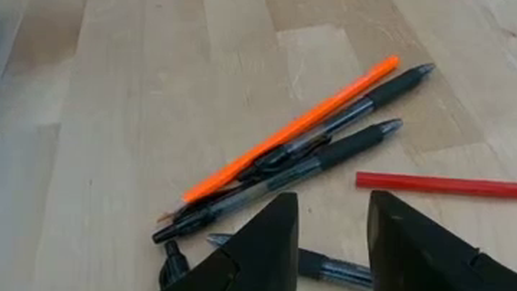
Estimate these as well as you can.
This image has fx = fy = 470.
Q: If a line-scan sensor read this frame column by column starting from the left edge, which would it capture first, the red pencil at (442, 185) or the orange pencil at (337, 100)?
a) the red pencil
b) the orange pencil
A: b) the orange pencil
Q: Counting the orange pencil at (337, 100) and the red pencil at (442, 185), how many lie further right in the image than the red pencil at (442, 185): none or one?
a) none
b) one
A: a) none
